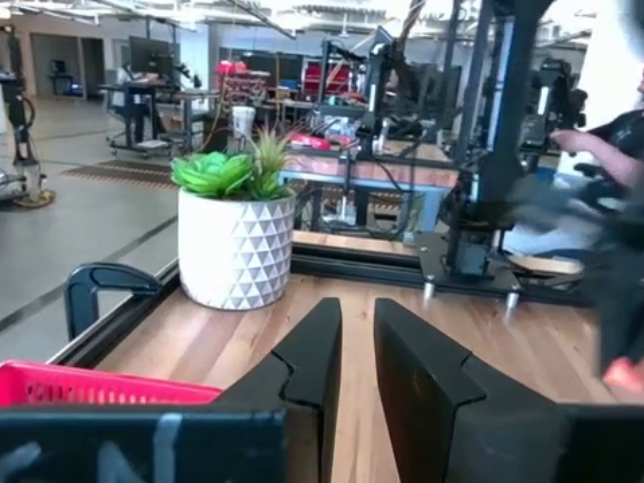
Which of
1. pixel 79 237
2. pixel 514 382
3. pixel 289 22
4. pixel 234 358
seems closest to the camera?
pixel 514 382

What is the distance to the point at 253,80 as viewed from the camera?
15.275 feet

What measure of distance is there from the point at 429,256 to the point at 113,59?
16.794 feet

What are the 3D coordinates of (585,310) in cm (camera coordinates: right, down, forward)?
(34.0, 8.8, 55.5)

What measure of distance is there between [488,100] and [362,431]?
15.30 inches

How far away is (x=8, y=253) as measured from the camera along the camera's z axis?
104.30 inches

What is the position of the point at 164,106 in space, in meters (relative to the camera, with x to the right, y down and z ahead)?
(-1.785, -1.525, 4.942)

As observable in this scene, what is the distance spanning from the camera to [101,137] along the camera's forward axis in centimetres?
514.3

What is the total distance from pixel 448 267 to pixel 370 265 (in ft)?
0.346

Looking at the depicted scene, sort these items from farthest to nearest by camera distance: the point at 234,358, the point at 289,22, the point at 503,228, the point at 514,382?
the point at 289,22
the point at 503,228
the point at 234,358
the point at 514,382

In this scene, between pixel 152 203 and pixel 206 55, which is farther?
pixel 206 55

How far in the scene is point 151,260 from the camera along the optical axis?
8.930 feet

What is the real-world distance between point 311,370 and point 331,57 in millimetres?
3075

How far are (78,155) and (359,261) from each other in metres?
5.311

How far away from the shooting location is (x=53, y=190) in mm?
3985

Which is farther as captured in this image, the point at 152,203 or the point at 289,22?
the point at 289,22

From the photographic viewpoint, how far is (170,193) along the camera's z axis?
13.807 ft

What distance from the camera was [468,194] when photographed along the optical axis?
0.537m

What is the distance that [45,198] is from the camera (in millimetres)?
3532

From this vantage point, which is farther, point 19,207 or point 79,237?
point 19,207

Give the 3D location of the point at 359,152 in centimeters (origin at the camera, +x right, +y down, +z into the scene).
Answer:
(14.1, -33.4, 164.4)

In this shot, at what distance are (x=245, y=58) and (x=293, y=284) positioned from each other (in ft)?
15.239

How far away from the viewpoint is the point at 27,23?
177.63 inches
